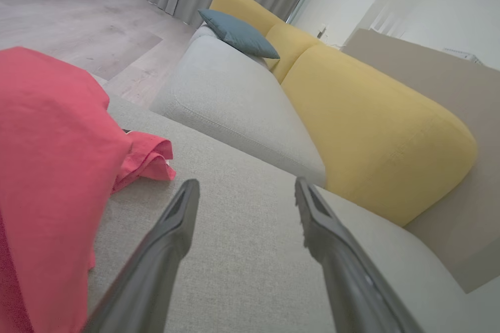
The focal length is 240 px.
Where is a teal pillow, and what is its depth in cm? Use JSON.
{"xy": [235, 32], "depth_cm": 155.6}
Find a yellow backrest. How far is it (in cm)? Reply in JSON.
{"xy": [397, 148], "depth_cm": 67.2}
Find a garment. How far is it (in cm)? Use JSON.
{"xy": [32, 153], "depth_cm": 12.3}
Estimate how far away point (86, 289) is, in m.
0.166
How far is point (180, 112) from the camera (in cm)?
60.3
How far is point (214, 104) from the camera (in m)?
0.659
